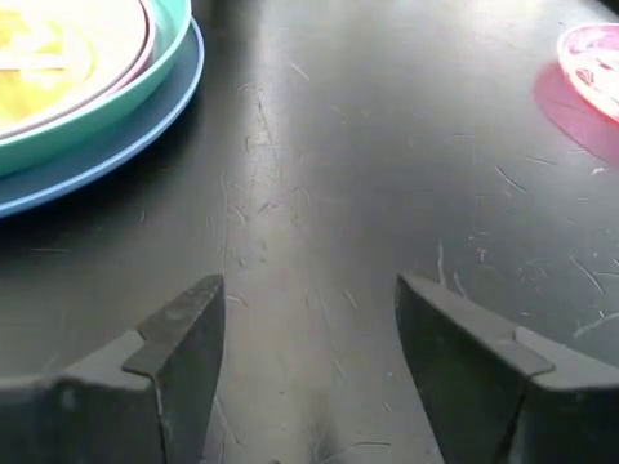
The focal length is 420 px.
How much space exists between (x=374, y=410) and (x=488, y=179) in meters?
0.15

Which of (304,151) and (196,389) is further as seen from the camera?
(304,151)

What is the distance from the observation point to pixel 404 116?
0.27m

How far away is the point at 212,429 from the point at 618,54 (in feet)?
1.29

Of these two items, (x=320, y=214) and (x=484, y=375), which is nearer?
(x=484, y=375)

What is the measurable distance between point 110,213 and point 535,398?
180 mm

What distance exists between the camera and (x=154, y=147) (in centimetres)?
22.0

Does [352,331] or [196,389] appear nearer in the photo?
[196,389]

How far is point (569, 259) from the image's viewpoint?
0.22 metres

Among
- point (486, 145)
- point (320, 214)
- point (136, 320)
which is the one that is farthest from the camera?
point (486, 145)

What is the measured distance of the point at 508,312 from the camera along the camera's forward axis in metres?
0.19

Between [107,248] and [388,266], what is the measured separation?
12.6 centimetres

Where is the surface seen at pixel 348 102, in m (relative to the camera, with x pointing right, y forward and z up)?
(0.025, 0.274, 0.084)

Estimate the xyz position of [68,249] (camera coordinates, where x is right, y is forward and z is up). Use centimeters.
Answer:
(-10.5, 17.2, -0.8)

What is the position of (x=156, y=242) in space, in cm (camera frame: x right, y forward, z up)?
(-6.9, 18.1, -0.5)

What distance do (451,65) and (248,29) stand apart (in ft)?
0.52

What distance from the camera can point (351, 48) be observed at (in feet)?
1.05

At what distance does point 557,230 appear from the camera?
0.23m

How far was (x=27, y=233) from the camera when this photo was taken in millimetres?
173

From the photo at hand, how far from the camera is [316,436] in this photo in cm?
14.4

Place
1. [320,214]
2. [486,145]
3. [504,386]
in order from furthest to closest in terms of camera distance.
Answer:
1. [486,145]
2. [320,214]
3. [504,386]

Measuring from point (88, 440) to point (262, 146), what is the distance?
0.20 m

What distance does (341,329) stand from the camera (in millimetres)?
171
